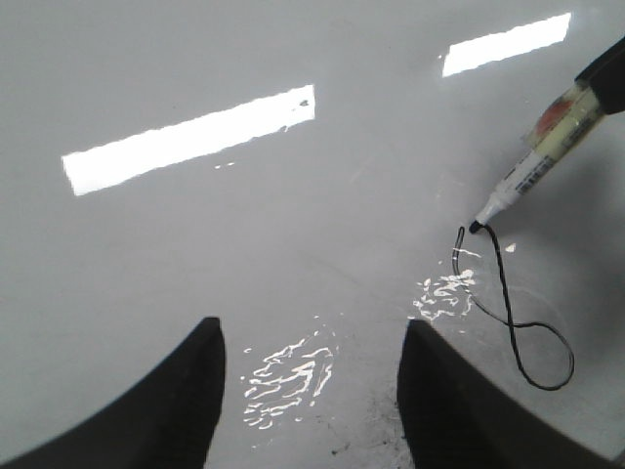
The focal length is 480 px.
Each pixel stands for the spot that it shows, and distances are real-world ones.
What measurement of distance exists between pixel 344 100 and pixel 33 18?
163mm

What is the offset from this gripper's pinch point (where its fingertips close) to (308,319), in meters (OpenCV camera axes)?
(-0.002, 0.017, 0.115)

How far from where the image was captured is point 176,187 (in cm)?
23.1

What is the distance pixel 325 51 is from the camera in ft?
0.960

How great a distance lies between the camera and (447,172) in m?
0.294

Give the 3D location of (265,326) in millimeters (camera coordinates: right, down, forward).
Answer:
(-22, 52, 223)

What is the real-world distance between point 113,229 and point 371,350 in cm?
13.3

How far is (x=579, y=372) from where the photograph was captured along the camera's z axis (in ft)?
0.903

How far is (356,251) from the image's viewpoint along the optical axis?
253 mm

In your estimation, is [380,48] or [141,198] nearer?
[141,198]

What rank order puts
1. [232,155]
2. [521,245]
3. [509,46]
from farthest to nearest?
1. [509,46]
2. [521,245]
3. [232,155]

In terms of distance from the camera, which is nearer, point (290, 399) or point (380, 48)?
point (290, 399)

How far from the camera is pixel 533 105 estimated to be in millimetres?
343

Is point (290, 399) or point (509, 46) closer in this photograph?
point (290, 399)

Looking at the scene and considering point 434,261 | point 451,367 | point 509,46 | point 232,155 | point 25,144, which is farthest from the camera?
point 509,46

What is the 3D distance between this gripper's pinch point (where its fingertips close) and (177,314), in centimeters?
11.2

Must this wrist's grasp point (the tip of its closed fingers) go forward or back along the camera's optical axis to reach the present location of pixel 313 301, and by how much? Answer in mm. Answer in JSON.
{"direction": "forward", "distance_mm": 119}

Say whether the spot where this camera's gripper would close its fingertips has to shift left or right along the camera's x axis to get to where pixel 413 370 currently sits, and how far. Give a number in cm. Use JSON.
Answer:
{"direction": "right", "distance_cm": 2.2}

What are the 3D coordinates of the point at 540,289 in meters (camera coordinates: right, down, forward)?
(0.135, 0.044, 0.287)

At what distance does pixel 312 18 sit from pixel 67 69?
0.144 metres

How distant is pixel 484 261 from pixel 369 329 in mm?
87

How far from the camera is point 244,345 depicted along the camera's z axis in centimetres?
21.7

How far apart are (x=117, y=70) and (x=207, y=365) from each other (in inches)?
7.52

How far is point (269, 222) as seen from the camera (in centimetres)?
24.1

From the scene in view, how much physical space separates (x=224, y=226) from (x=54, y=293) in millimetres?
76

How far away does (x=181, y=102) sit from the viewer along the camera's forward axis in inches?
9.70

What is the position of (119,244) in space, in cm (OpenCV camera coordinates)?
(-8.5, 1.3, 21.3)
